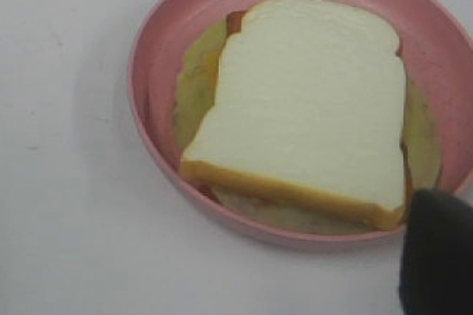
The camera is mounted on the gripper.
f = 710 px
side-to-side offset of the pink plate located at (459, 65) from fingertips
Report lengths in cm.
right: 16.8 centimetres

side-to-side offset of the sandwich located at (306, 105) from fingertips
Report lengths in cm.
right: 6.4 centimetres

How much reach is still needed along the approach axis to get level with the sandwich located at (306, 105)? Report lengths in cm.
23.9 centimetres

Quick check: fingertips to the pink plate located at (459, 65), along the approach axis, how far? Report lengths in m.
0.300 metres

